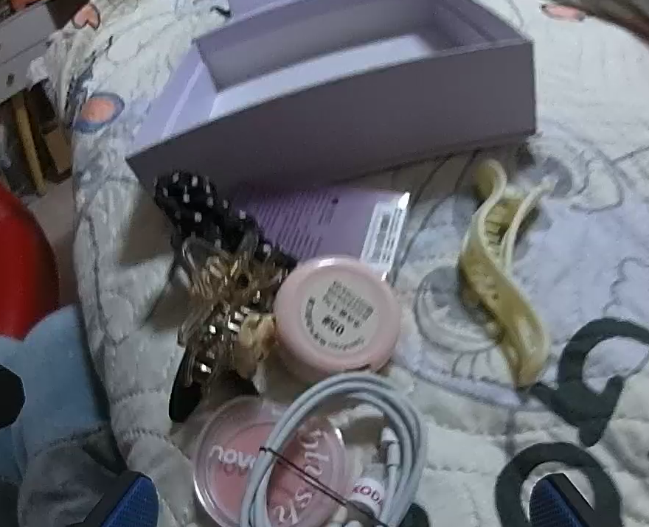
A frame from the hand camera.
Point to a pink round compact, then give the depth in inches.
(337, 322), 6.5 inches
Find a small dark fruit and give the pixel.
no small dark fruit visible
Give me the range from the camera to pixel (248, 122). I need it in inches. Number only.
8.7
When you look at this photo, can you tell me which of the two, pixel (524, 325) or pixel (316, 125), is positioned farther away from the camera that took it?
pixel (316, 125)
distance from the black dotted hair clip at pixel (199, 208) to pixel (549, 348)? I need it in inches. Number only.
6.2
